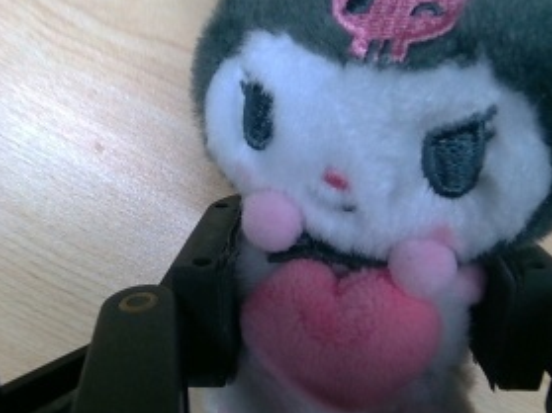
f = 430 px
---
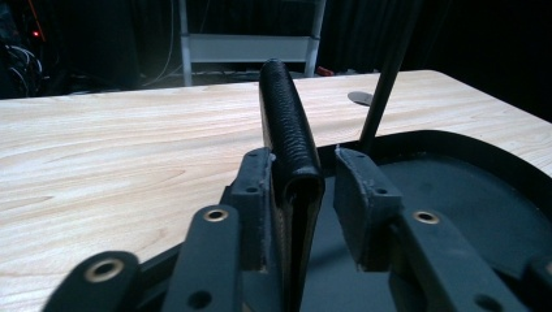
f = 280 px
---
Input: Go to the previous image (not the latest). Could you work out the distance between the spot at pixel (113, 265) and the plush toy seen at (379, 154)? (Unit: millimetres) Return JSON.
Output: {"answer_mm": 92}
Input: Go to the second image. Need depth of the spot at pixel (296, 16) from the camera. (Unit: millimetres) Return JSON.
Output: {"answer_mm": 1718}
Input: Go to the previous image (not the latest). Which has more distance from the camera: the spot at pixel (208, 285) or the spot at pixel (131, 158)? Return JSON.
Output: {"answer": "spot at pixel (131, 158)"}
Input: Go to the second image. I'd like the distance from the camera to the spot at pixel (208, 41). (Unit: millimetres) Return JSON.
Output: {"answer_mm": 1472}
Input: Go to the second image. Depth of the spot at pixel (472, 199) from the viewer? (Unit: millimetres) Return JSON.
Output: {"answer_mm": 259}
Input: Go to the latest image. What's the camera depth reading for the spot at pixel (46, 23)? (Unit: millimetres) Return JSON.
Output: {"answer_mm": 1414}
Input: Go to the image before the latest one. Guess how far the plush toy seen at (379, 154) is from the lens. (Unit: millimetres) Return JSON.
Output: {"answer_mm": 57}
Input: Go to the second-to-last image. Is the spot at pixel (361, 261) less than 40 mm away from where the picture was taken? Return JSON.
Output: {"answer": false}
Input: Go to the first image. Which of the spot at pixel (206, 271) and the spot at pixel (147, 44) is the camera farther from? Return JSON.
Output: {"answer": "spot at pixel (147, 44)"}
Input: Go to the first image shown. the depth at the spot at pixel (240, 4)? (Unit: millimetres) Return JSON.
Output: {"answer_mm": 62}
